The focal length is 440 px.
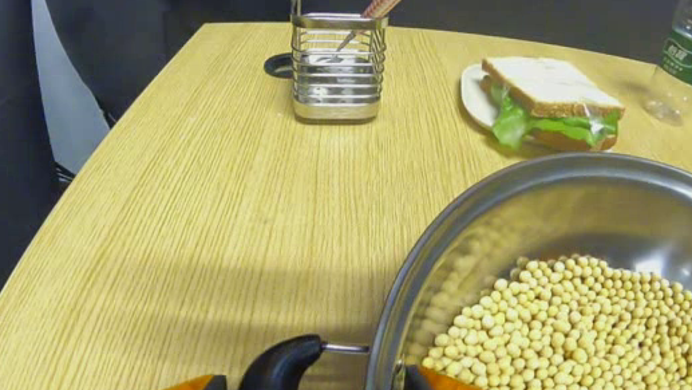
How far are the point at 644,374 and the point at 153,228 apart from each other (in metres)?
0.299

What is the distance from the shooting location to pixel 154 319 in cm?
19.4

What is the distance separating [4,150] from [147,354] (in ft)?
1.789

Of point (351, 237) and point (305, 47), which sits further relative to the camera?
point (305, 47)

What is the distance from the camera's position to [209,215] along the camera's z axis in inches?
10.04

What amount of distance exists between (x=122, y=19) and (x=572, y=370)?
0.774 metres

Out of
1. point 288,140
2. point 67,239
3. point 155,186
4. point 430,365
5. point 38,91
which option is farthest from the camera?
point 38,91

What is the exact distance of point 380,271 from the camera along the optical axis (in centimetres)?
23.4

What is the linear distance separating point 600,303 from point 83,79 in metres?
0.778

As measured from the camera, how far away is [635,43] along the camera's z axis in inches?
23.04

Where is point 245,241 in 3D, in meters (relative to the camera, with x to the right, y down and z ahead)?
(-0.058, 0.031, 0.241)

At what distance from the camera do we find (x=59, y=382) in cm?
15.5

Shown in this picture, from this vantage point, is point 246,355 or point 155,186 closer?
point 246,355

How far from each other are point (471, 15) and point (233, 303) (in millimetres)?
611

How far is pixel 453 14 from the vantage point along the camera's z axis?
609 mm

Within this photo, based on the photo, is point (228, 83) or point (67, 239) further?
point (228, 83)

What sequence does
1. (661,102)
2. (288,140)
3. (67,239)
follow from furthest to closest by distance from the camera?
(661,102)
(288,140)
(67,239)

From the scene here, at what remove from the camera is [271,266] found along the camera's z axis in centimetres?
23.0

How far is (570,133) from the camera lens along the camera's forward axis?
0.990 feet

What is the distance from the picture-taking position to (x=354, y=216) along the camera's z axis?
26.5 centimetres

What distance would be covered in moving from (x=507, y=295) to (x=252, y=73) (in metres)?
0.341

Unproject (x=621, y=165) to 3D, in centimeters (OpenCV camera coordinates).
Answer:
(15.5, -1.7, 20.3)

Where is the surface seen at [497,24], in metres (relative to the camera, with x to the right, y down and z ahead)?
(0.251, -0.307, 0.613)
